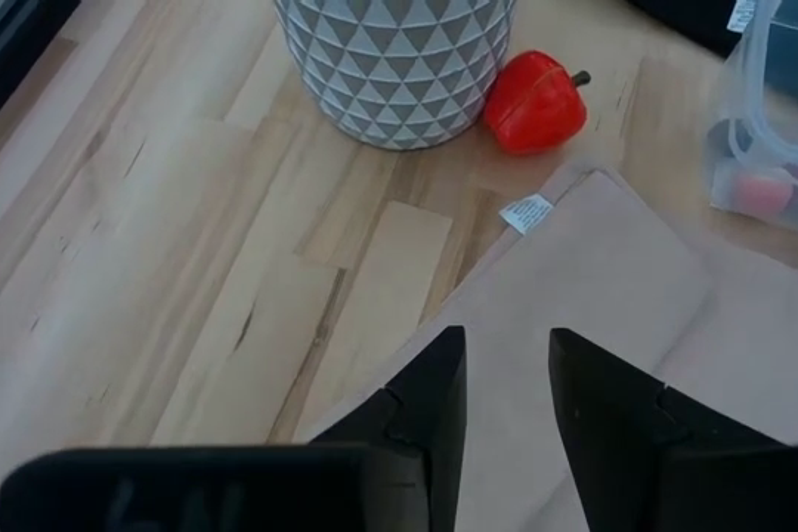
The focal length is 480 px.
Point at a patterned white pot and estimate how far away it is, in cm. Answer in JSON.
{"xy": [396, 67], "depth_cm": 23.3}
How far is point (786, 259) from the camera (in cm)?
30.1
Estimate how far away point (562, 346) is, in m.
0.097
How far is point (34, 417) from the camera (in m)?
0.248
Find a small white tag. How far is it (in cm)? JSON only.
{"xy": [528, 212], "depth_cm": 28.9}
